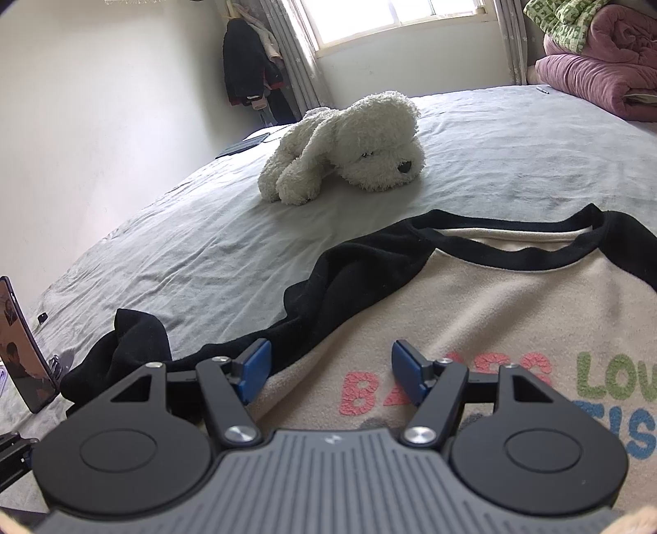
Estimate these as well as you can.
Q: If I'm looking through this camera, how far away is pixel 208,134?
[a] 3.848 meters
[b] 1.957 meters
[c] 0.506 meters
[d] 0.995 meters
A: [b] 1.957 meters
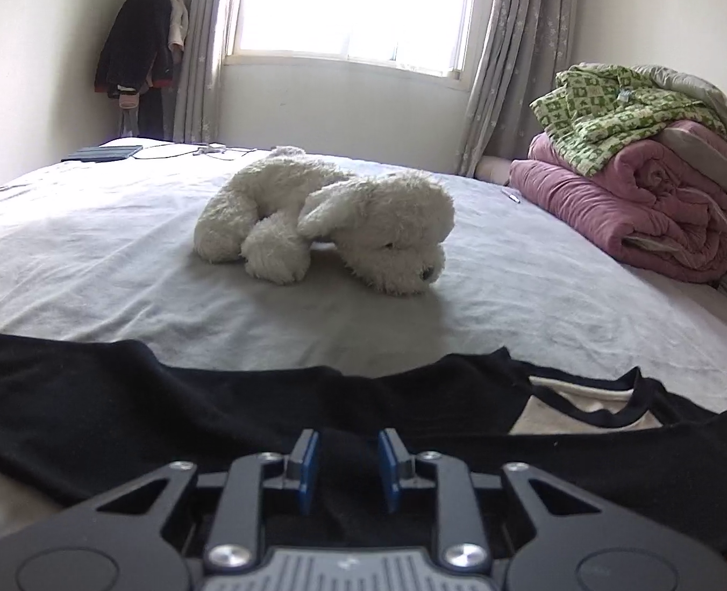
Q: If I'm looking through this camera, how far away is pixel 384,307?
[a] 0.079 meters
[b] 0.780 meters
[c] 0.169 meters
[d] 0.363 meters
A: [d] 0.363 meters
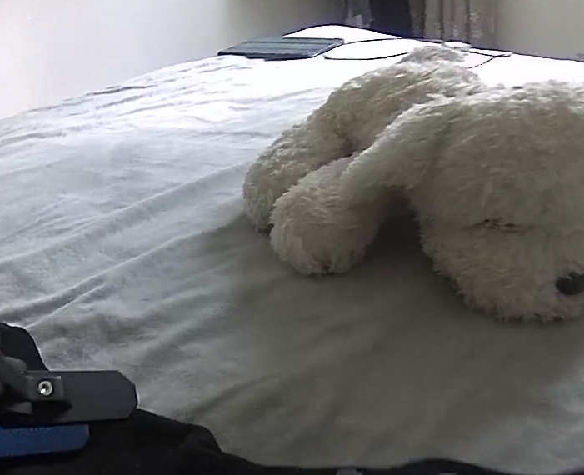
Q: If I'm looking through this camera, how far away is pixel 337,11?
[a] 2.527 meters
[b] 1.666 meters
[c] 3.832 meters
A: [a] 2.527 meters
